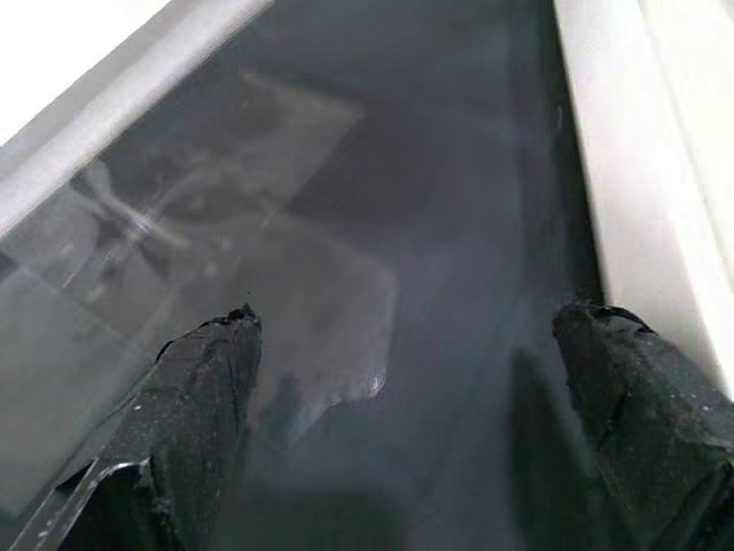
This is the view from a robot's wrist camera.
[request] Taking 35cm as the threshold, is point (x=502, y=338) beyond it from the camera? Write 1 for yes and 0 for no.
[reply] 0
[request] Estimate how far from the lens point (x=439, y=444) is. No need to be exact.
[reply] ~14cm
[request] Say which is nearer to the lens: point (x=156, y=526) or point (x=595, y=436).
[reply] Point (x=156, y=526)
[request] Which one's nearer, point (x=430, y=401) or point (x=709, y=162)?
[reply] Point (x=709, y=162)
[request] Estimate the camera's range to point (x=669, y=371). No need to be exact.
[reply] ~7cm
